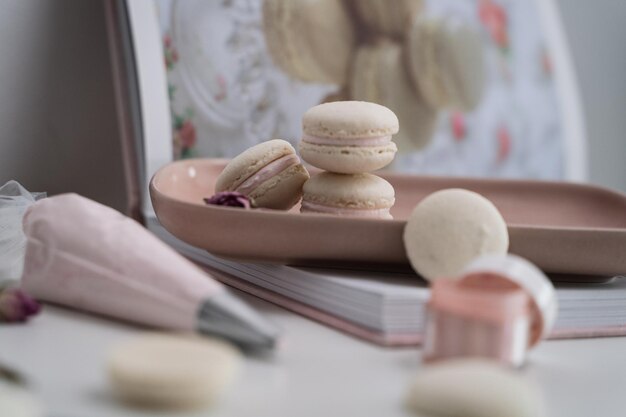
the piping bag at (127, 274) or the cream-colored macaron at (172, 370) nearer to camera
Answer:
cream-colored macaron
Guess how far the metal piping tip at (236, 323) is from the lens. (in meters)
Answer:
0.509
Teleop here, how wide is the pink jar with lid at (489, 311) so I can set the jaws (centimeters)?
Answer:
4.1
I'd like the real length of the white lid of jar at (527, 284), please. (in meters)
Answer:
0.037
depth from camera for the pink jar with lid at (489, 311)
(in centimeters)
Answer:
49.7
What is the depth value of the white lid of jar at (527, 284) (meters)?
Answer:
0.504
